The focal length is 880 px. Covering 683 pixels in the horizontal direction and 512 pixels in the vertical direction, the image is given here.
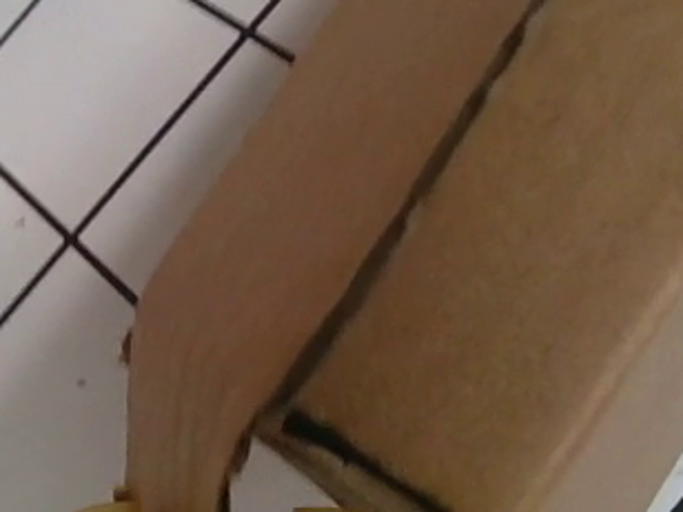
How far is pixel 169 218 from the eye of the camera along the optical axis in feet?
0.986

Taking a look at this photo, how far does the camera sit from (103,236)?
306mm

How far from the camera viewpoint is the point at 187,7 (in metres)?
0.331

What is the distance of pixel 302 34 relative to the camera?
31.1cm

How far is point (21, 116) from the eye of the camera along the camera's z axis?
337 millimetres

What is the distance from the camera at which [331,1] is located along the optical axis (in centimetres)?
31.3

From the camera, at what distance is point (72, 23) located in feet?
1.135

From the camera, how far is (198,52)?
322 millimetres

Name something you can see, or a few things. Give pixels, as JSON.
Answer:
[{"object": "box", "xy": [606, 136]}]

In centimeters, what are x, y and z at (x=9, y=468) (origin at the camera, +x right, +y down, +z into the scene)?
(-11.1, 7.2, 28.4)
